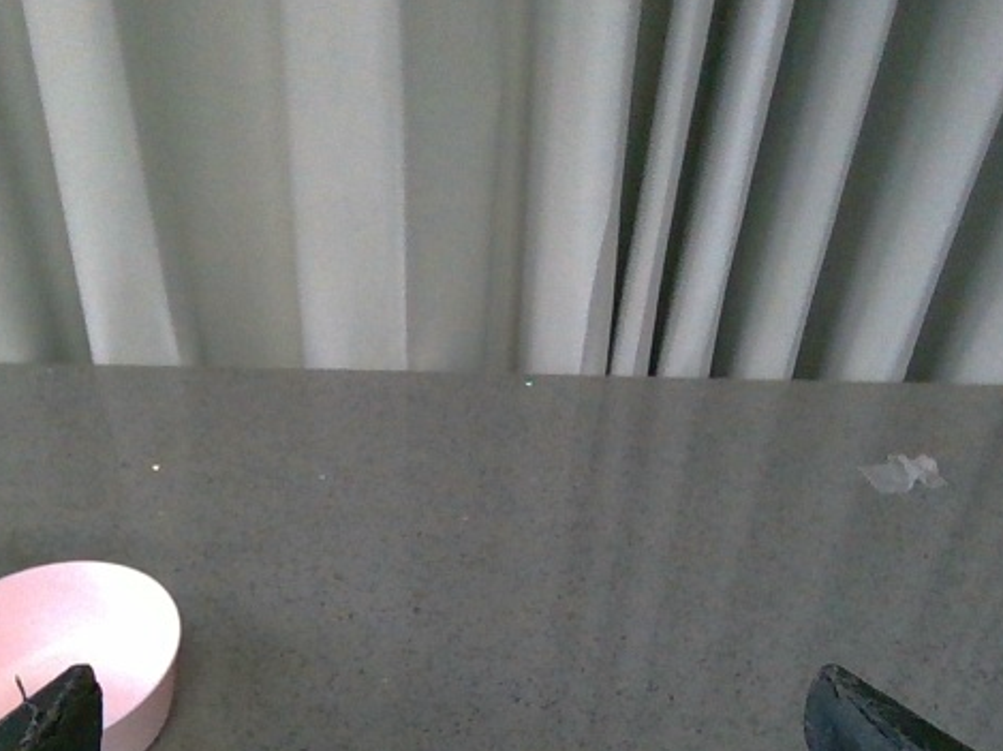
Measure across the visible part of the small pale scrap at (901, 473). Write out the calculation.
Actual span ≈ 5.2 cm
Opposite edges: (862, 473), (937, 473)
Apparent span = 937 - 862 = 75 px
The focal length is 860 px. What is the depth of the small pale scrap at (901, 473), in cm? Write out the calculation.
Depth = focal length × actual span / apparent span = 860 × 5.2 / 75 = 59.6 cm
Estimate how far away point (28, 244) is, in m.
0.713
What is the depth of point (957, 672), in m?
0.423
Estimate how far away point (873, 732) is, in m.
0.087
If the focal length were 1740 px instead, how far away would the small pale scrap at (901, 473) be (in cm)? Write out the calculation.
Depth = focal length × actual span / apparent span = 1740 × 5.2 / 75 = 120.6 cm
